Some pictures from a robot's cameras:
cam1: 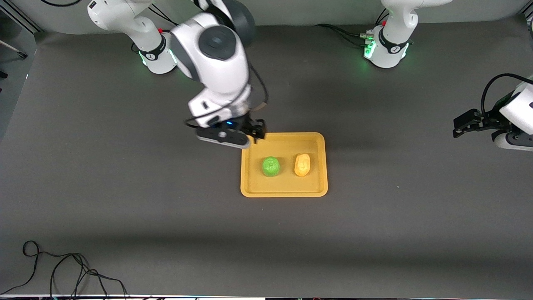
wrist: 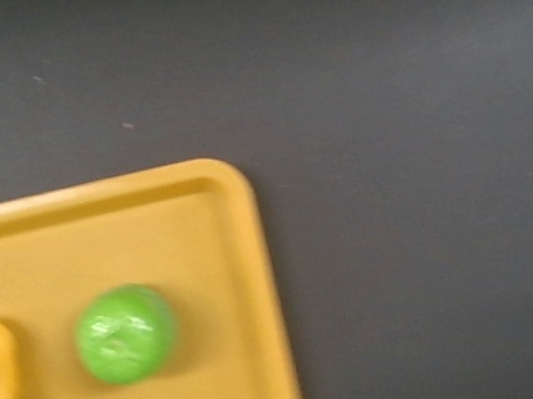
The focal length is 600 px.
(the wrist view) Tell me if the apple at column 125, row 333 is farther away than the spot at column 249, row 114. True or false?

false

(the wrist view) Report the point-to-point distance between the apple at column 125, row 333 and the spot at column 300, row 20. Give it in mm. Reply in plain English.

In the real scene, the apple at column 125, row 333 and the spot at column 300, row 20 are separated by 284 mm, point to point.

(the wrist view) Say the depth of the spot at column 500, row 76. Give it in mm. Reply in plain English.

Looking through the camera, the spot at column 500, row 76 is about 506 mm away.

